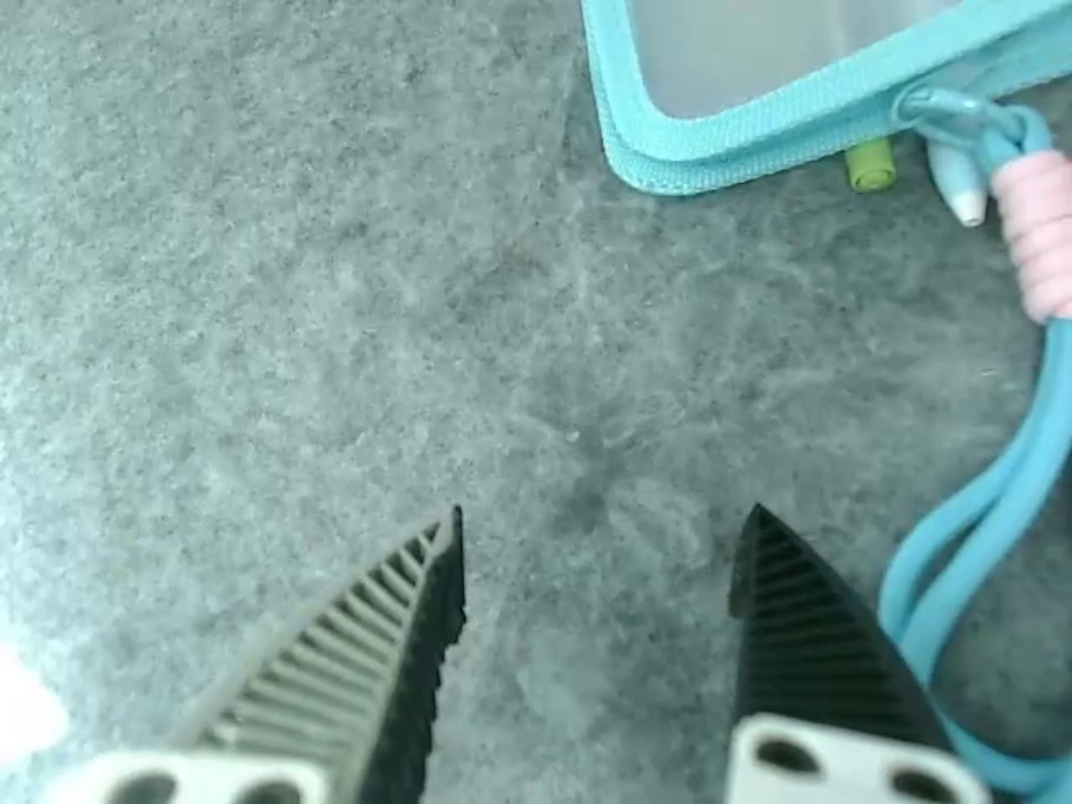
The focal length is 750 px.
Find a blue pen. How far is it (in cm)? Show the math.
Pixel: (958, 176)
Opposite edges: (940, 142), (981, 223)
Size in the image = sqrt((981 - 940)^2 + (223 - 142)^2) = 91 px
Physical size ≈ 2.0 cm
Distance = focal length * physical size / size in the image = 750 * 2.0 / 91 = 16.5 cm
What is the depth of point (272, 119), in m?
0.231
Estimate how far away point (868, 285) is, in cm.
16.1
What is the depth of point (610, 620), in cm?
15.4
